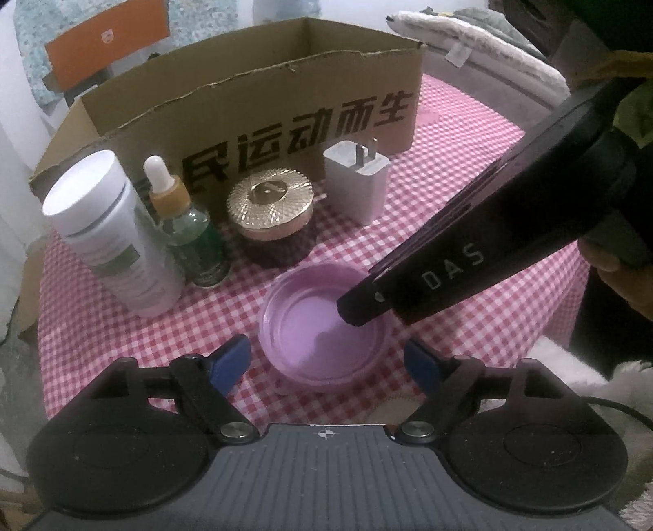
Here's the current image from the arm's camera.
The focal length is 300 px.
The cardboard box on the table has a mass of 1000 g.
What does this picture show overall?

A gripper is seen over a table with a pink checked cloth, where several containers, a white plug adapter and a shallow round dish sit in front of a cardboard box, while a black device marked DAS reaches in from the right.

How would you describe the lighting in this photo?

The lighting is soft and somewhat dim, with a slightly hazy look.

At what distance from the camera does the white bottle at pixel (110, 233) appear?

0.127 meters

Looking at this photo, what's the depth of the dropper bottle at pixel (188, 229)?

0.158 meters

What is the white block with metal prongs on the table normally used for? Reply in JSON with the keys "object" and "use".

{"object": "plug-in power adapter", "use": "plugging into a wall outlet to charge or power electronic devices"}

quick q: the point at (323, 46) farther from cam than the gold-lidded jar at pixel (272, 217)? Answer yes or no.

Yes

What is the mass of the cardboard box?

The cardboard box has a mass of 1000 g.

